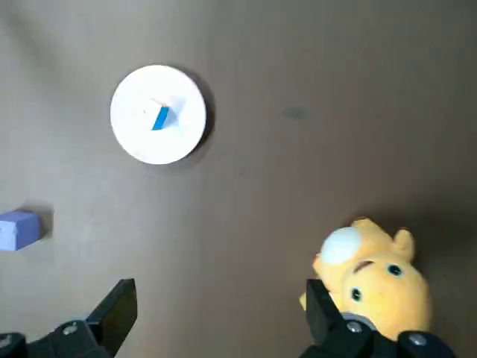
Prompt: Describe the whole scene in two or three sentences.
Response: A plain grey-brown surface is seen from above, with a round white object at the upper left that has a small blue and white piece on it. A purple-blue block sits at the left edge, and a yellow stuffed toy with a smiling face lies at the lower right. Black gripper fingers reach in from the bottom edge.

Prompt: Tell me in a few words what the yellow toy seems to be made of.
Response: Soft plush fabric

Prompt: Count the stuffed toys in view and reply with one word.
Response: One

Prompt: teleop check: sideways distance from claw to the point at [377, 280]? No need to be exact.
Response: right by 188 millimetres

